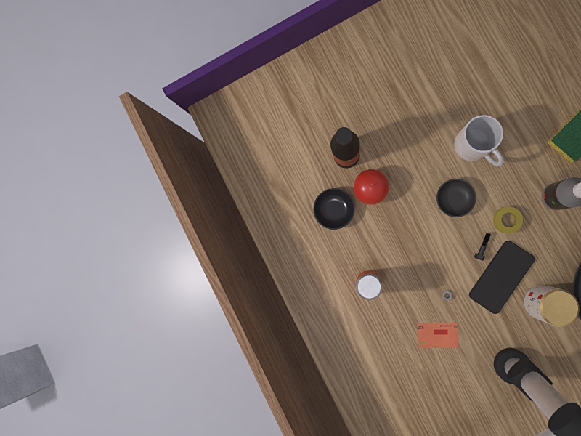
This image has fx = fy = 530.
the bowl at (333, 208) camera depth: 1216 mm
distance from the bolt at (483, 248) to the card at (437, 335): 216 mm
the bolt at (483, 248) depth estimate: 1160 mm
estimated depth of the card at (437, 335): 1177 mm
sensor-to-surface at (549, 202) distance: 1125 mm
